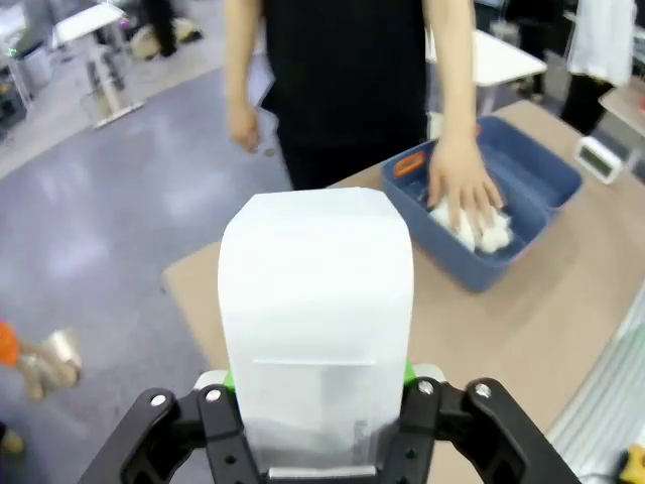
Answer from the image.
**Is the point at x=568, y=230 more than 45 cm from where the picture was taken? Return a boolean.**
True

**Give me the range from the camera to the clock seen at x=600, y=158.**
Roughly 75.0 cm

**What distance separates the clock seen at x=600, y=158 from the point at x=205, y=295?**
Roughly 99.6 cm

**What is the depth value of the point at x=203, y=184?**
Roughly 205.2 cm

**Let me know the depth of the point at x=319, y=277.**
Roughly 8.3 cm

